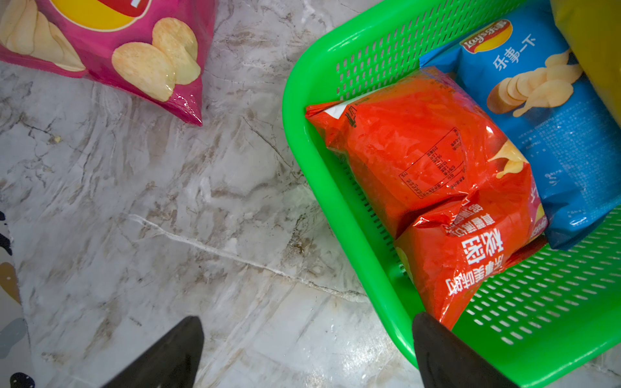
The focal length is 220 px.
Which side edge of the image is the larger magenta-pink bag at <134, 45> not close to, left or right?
Right

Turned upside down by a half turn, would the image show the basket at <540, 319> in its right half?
No

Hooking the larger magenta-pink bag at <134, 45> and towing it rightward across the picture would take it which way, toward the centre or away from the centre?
Toward the centre

